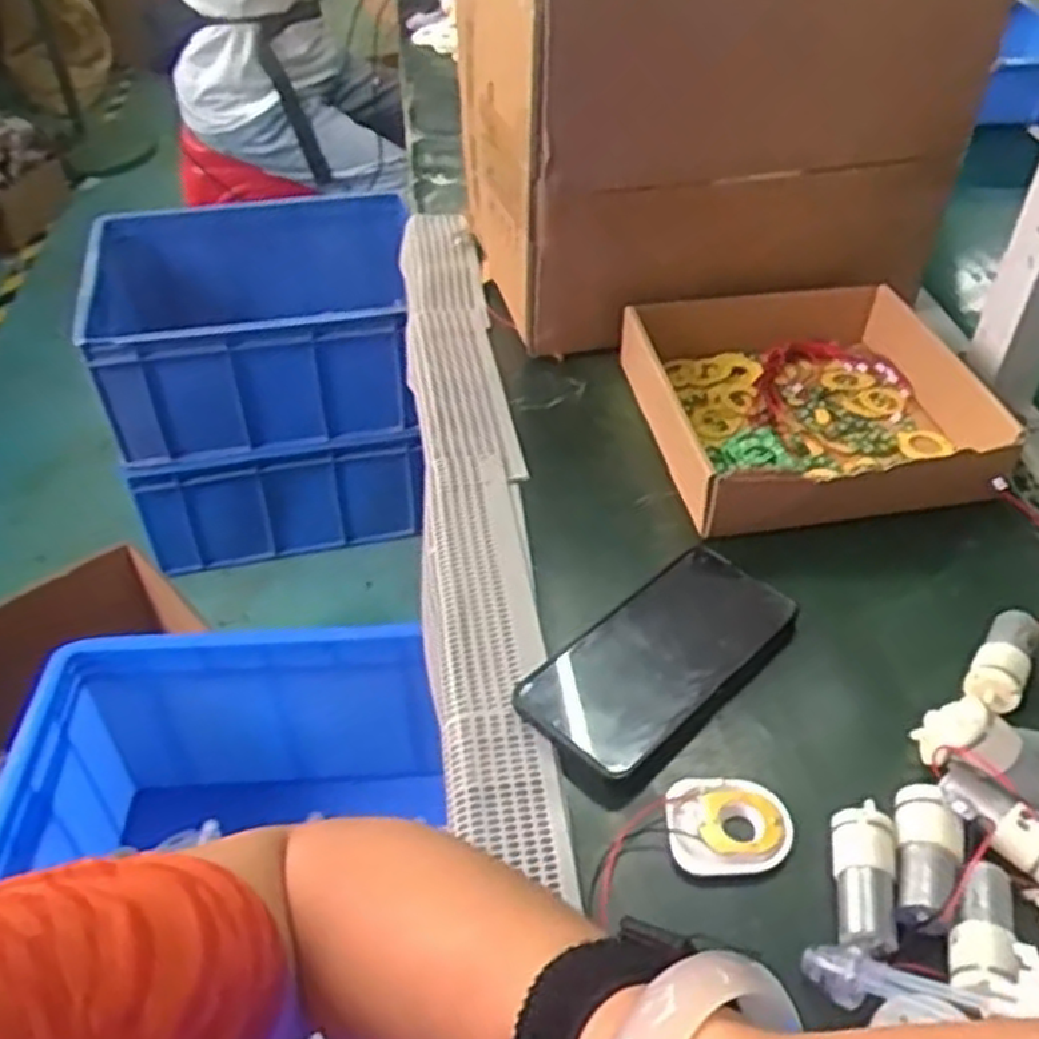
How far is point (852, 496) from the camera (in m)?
0.65
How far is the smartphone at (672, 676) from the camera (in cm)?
52.7
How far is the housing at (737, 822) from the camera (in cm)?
46.0
